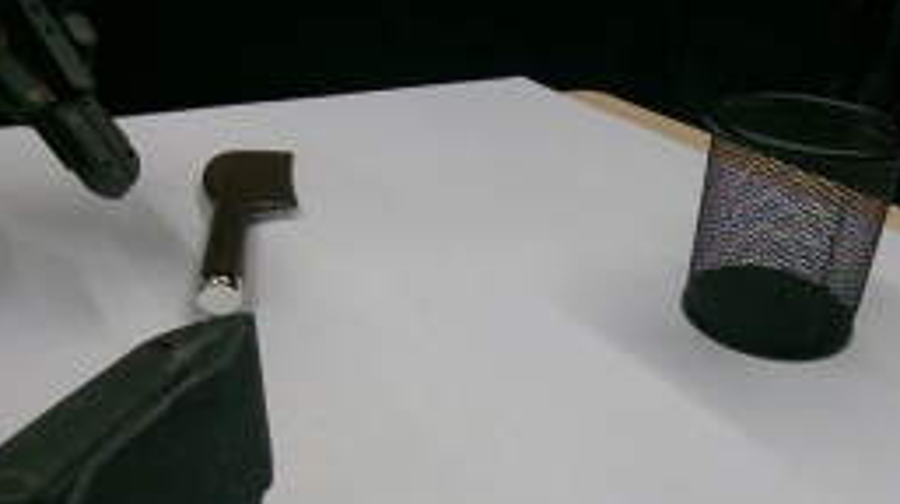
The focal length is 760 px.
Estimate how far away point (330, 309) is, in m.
0.355
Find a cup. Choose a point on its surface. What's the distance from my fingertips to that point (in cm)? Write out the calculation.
Where the fingertips would meet: pixel (622, 341), depth ≈ 11.2 cm
Cup: pixel (807, 152), depth ≈ 29.8 cm
Ahead = object depth − fingertip depth = 29.8 − 11.2 = 18.6 cm
Right of the fingertips ≈ 8.7 cm
Down from the fingertips ≈ -6.3 cm
Straight-line distance = √(ahead² + right² + down²) = √(18.6² + 8.7² + (-6.3)²) = 21.5 cm
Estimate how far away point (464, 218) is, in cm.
45.6
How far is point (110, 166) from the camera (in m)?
0.331
